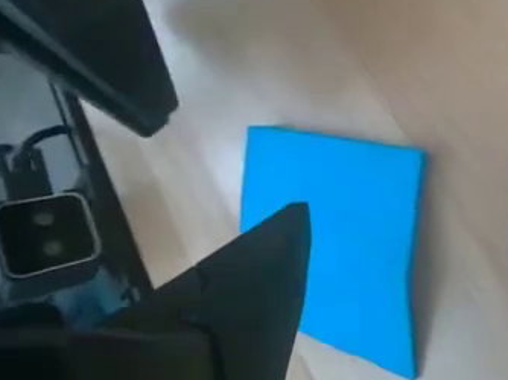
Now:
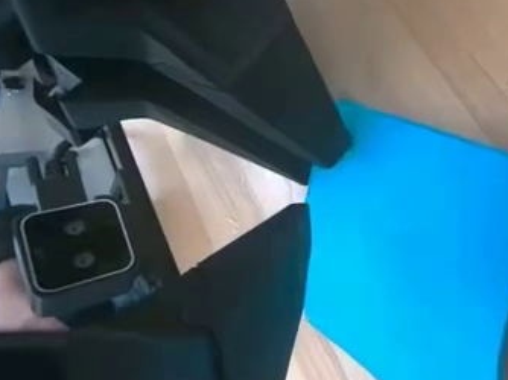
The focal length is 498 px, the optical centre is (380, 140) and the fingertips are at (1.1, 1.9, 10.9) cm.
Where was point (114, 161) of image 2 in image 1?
[80, 157]
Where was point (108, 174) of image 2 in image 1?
[73, 168]
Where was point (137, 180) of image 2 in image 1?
[103, 176]
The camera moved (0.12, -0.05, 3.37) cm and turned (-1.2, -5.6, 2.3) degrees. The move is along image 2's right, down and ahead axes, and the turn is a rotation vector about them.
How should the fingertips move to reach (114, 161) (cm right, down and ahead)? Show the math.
Same point in image 1: (80, 157)
Lens distortion: small
With the camera's turn undone = (80, 157) rotated by (1.2, 5.6, -2.3) degrees = (144, 156)
Shift in x = 144 − 114 = 30 px
Pixels from centre = 144 − 380 = -236 px
Depth = (focal length × move right − pixels from centre × move ahead) / shift = (498 × 0.12 − (-236) × 3.37) / 30 = (59.76 − (-795.32)) / 30 = 855.08 / 30 = 28.5 cm
Right of the camera ≈ -15.4 cm
Down from the camera ≈ 1.3 cm
From the fingertips = (right, down, depth) − fingertips = (-15.4, 1.3, 28.5) − (1.1, 1.9, 10.9) = (-16.5, -0.6, 17.6) cm
Would closing now pinch that exact spot? no
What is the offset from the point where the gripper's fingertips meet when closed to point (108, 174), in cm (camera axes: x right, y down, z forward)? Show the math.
Same point in image 1: (73, 168)
Lens distortion: small
With the camera's turn undone = (73, 168) rotated by (1.2, 5.6, -2.3) degrees = (138, 167)
Shift in x = 138 − 108 = 30 px
Pixels from centre = 138 − 380 = -242 px
Depth = (focal length × move right − pixels from centre × move ahead) / shift = (498 × 0.12 − (-242) × 3.37) / 30 = (59.76 − (-815.54)) / 30 = 875.3 / 30 = 29.2 cm
Right of the camera ≈ -16.1 cm
Down from the camera ≈ 2.0 cm
From the fingertips = (right, down, depth) − fingertips = (-16.1, 2.0, 29.2) − (1.1, 1.9, 10.9) = (-17.2, 0.1, 18.3) cm
Would closing now pinch that exact spot? no
